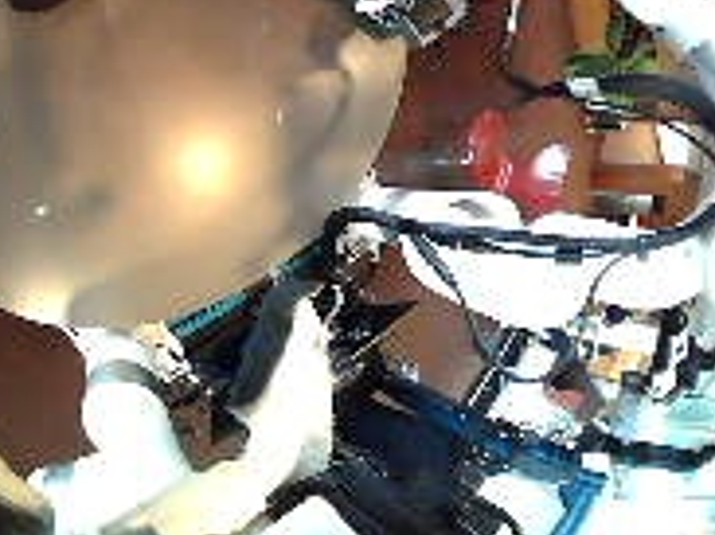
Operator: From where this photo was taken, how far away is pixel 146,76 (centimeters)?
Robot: about 24.3 centimeters
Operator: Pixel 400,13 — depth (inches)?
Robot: about 10.2 inches
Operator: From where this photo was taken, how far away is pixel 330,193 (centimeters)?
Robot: about 44.6 centimeters
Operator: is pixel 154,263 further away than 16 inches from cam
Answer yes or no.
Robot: no
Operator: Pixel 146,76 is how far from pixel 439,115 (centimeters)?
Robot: about 176.4 centimeters
